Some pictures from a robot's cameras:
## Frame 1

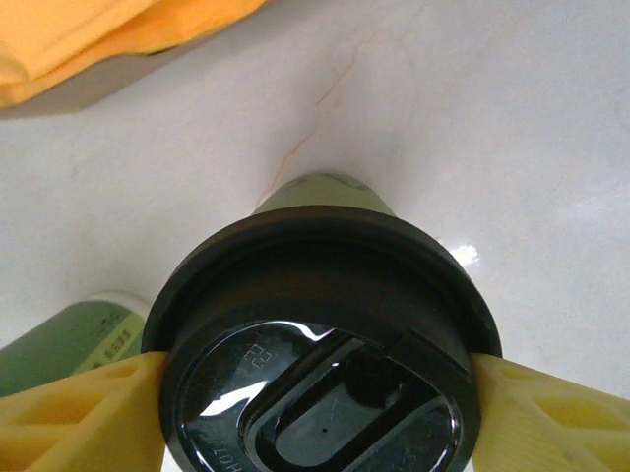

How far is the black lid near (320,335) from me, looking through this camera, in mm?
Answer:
76 millimeters
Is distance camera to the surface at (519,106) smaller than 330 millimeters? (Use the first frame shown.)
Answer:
yes
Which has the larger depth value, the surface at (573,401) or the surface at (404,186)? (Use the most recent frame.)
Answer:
the surface at (404,186)
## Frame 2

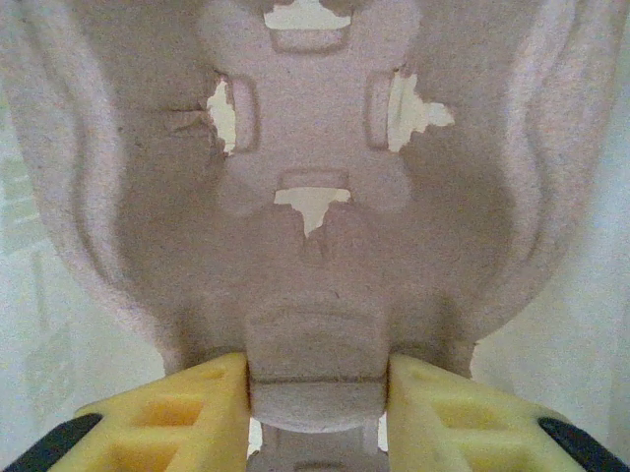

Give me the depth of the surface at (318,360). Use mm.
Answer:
85 millimeters
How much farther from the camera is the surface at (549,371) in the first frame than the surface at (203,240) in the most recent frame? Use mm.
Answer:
125 millimeters
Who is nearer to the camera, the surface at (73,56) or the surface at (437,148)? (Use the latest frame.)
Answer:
the surface at (73,56)
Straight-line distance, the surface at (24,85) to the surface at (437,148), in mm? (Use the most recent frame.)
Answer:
86 millimeters
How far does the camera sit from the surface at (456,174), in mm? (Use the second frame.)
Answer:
91 millimeters
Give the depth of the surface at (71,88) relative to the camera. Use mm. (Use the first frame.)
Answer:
145 millimeters
